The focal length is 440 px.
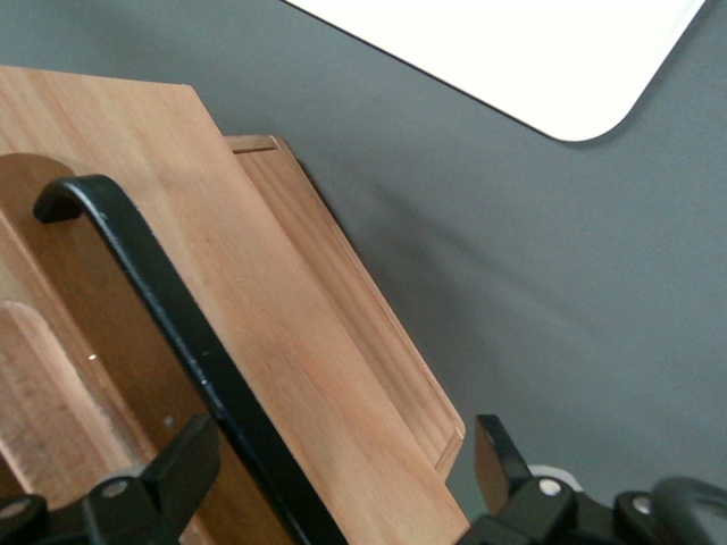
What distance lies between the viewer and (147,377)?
0.156 m

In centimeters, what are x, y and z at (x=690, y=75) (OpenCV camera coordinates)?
(19.8, -12.2, 26.8)

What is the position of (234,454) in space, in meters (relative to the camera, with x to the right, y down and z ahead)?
(-0.044, 0.059, 0.141)

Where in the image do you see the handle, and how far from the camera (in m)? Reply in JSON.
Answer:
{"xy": [172, 308], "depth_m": 0.139}

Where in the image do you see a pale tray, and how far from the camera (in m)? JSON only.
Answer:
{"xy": [545, 58], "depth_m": 0.298}

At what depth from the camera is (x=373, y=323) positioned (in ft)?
1.269

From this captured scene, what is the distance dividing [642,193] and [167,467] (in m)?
0.321

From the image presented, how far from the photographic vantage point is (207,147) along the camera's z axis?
0.230 metres

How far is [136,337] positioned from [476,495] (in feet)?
1.296

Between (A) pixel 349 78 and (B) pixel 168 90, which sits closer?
(B) pixel 168 90

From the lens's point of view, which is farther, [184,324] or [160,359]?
[160,359]

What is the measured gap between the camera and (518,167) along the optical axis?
12.96 inches

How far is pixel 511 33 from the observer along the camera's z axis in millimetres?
303

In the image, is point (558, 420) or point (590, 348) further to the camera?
point (558, 420)

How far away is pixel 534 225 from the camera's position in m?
0.336

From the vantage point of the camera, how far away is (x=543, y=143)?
1.035 feet

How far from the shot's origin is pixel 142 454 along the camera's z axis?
0.480 feet

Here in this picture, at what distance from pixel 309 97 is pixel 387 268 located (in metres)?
0.170

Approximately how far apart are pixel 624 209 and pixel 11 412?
0.347 m
